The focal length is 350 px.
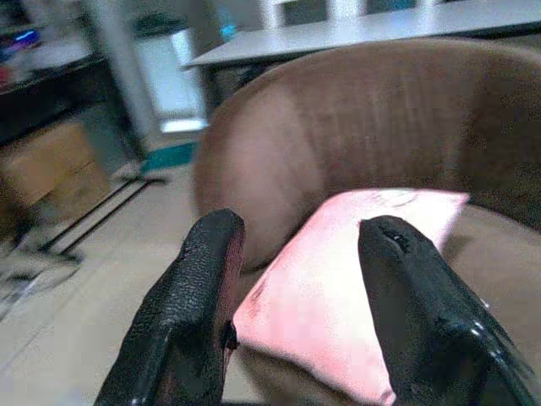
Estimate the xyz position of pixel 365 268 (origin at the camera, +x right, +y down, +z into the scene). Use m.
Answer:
(0.026, 0.018, 0.098)

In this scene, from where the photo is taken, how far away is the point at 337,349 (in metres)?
0.431

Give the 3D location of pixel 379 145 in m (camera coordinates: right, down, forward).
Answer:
(0.249, -0.138, 0.821)

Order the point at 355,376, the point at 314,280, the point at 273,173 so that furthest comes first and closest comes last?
the point at 273,173, the point at 314,280, the point at 355,376

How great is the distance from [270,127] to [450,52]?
454 millimetres

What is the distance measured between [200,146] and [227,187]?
12.5cm

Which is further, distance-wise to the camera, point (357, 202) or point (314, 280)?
point (357, 202)

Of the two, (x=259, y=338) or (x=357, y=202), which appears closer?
(x=259, y=338)

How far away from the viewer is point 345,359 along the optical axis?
423mm

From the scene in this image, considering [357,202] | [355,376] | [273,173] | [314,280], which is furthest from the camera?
[273,173]

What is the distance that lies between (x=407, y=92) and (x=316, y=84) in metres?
0.211

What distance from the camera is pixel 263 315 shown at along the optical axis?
520mm

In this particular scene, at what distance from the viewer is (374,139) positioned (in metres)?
0.819

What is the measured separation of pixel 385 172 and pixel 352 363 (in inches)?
20.84

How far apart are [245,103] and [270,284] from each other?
428 millimetres

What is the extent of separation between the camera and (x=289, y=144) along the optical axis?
2.579 ft

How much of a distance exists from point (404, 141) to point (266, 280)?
0.496m

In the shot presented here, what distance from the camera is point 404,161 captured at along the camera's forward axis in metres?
0.827

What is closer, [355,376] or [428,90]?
[355,376]

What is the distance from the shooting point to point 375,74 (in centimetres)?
81.4

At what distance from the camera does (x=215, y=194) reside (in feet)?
2.172

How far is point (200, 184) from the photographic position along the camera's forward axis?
2.205ft

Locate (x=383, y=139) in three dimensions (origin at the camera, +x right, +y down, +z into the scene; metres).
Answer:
(0.258, -0.154, 0.818)
